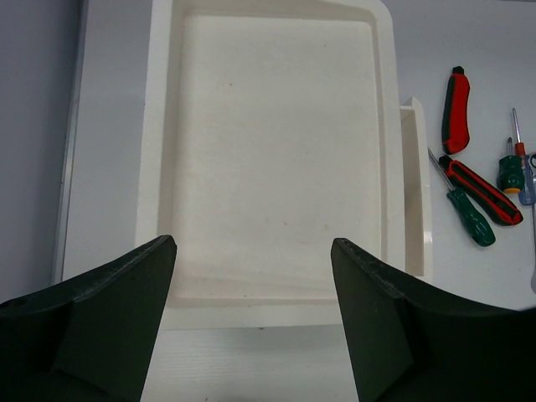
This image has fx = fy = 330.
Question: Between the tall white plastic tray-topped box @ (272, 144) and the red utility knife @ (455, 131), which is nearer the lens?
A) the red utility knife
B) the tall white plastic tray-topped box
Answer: B

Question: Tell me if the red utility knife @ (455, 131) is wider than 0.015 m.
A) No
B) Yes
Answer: B

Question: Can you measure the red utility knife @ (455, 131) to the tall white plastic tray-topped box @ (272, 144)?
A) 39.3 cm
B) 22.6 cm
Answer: A

